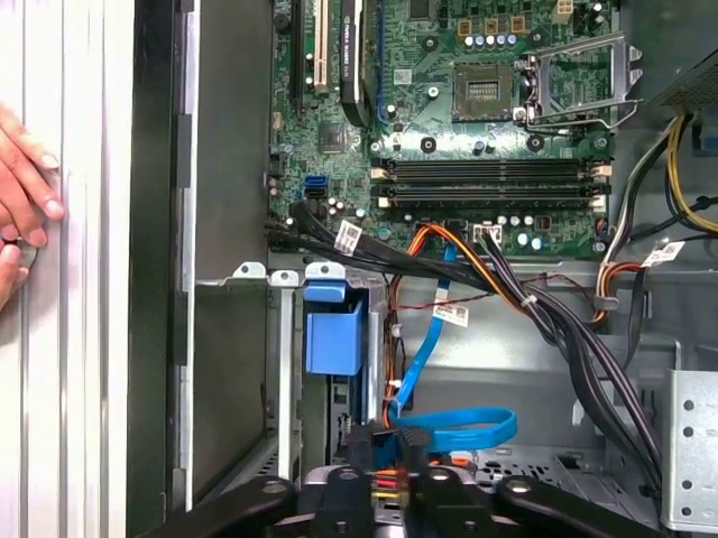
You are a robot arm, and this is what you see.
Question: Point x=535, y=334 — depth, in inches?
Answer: 13 inches

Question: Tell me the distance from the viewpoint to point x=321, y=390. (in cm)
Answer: 20 centimetres

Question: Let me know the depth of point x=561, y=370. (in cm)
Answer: 33 centimetres

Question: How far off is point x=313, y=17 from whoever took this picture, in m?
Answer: 0.34 metres

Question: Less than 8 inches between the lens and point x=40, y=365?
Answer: no

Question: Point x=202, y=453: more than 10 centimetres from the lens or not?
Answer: yes

